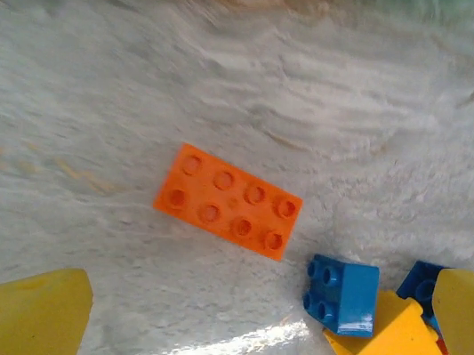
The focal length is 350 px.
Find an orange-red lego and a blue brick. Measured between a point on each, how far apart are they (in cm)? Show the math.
Orange-red lego: at (205, 192), depth ≈ 15.5 cm
Blue brick: at (340, 299), depth ≈ 15.6 cm
Difference in the image plane ≈ 7.7 cm
Depth difference = 15.6 - 15.5 = 0.1 cm
Straight-line distance = √(difference in the image plane² + depth difference²) = √(7.7² + 0.1²) = 7.7 cm
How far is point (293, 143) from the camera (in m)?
0.191
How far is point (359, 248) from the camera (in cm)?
19.6
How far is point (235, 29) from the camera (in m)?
0.188
